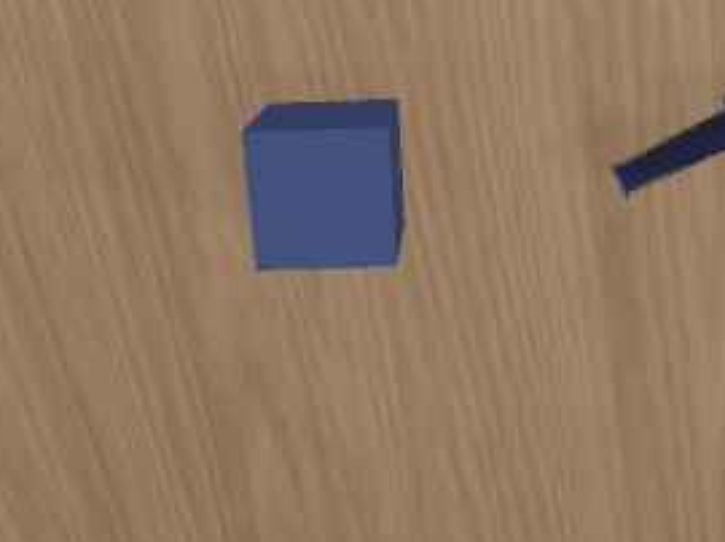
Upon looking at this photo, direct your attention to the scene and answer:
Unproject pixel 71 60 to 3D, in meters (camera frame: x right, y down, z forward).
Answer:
(-0.058, -0.042, 0.207)

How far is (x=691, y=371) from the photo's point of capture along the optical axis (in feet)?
0.713

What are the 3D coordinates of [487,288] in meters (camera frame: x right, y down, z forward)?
(0.027, 0.004, 0.215)

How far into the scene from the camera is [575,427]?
0.225m

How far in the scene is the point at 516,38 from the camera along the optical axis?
0.644 feet

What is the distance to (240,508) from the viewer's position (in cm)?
24.0

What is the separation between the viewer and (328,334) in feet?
0.730

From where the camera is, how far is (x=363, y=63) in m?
0.201

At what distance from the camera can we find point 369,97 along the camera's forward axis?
203mm

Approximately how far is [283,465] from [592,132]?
0.335ft

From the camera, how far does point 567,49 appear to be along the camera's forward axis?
196 millimetres

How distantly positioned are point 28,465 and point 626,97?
0.157 metres

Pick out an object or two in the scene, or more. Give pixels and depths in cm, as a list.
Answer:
- cube [326,183]: 18.3 cm
- bolt [704,140]: 19.0 cm
